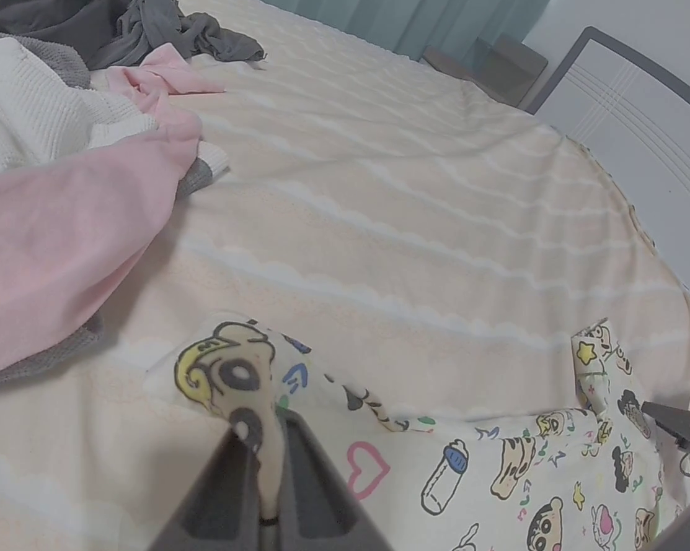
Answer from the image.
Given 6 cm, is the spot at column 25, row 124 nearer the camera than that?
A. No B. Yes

A

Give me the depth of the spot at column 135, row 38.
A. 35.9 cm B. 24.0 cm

B

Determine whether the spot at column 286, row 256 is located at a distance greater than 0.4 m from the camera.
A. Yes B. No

B

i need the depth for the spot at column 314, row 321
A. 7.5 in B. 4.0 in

A

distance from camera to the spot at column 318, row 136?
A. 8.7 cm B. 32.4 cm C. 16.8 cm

B

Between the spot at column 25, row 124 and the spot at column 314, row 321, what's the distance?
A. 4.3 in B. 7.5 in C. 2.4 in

B

